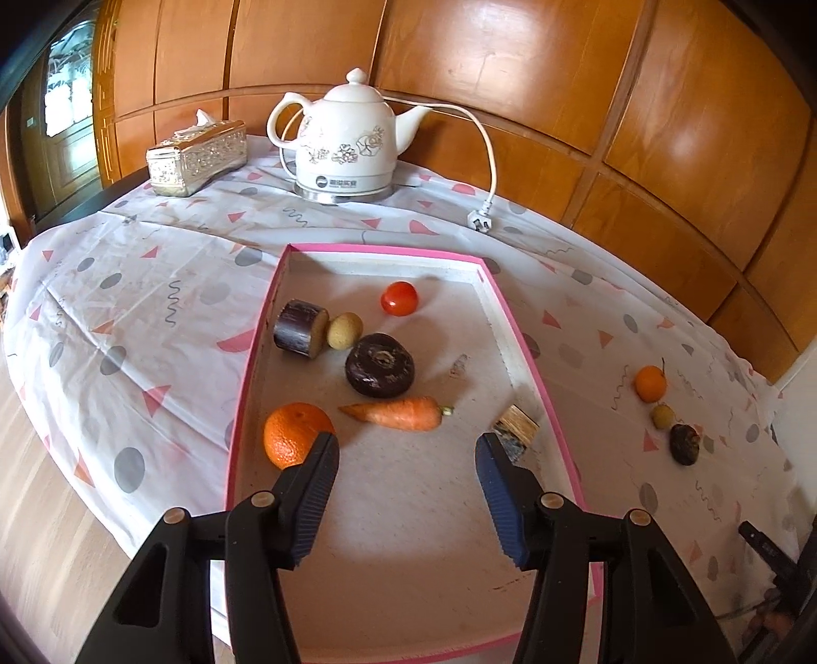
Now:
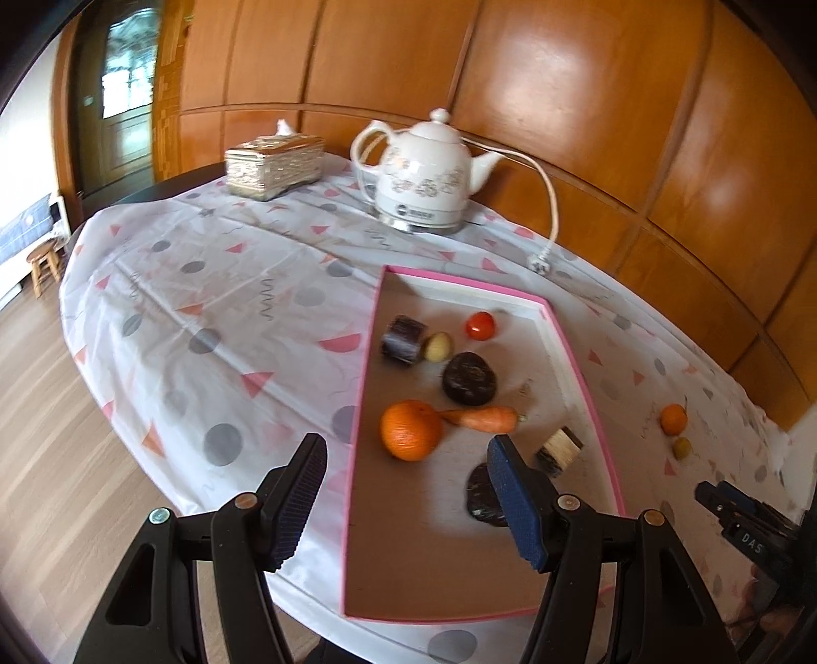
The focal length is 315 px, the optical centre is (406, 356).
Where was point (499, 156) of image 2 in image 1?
[426, 110]
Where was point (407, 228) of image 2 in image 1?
[331, 200]
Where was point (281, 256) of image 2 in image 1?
[191, 253]
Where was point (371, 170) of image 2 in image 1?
[290, 145]
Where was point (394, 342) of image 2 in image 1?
[286, 333]
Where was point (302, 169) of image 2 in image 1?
[223, 156]
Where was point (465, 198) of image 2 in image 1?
[393, 159]
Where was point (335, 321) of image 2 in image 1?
[236, 316]
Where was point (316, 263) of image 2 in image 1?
[225, 254]
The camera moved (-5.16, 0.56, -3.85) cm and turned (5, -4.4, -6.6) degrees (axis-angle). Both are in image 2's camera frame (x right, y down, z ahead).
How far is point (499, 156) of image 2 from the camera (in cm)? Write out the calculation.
Match in image 1: (426, 110)
Lens distortion: too large to triangulate
Depth by eye ≈ 39.0 cm
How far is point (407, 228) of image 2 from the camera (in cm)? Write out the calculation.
Match in image 1: (331, 200)
Lens distortion: too large to triangulate
Depth by eye ≈ 44.6 cm
